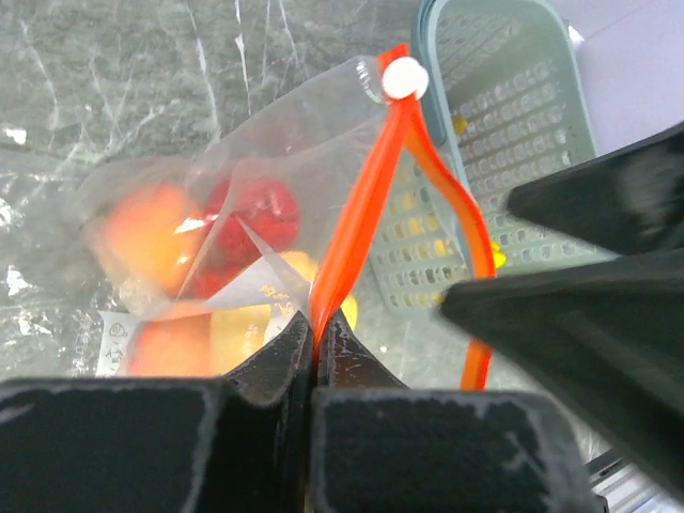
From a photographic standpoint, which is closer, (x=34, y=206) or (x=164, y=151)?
(x=34, y=206)

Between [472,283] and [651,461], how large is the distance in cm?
6.0

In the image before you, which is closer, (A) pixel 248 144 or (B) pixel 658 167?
(B) pixel 658 167

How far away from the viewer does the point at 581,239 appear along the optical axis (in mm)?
194

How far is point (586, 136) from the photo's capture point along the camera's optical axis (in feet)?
1.279

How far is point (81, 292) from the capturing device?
0.310 m

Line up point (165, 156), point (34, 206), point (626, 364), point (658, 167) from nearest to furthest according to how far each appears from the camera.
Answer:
point (626, 364), point (658, 167), point (34, 206), point (165, 156)

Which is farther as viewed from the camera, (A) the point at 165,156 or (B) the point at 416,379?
(B) the point at 416,379

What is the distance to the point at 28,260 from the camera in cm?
29.6

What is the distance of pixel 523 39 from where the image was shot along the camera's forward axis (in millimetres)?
395

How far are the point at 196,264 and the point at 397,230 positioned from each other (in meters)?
0.174

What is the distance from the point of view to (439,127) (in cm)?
28.9

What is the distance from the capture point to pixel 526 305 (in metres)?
0.118

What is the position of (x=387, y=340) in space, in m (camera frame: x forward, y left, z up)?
(0.444, -0.049, -0.086)

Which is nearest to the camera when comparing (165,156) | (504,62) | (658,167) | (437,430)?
(437,430)

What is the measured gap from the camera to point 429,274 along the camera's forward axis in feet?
1.172

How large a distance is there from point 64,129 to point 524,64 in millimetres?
416

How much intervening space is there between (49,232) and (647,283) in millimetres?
354

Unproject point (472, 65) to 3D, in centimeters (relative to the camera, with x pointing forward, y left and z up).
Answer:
(43.3, -13.7, 20.2)

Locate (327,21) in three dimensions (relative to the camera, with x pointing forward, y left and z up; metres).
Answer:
(0.459, 0.015, 0.262)

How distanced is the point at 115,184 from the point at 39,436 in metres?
0.345

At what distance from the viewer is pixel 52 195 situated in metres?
0.308

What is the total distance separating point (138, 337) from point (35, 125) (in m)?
0.176
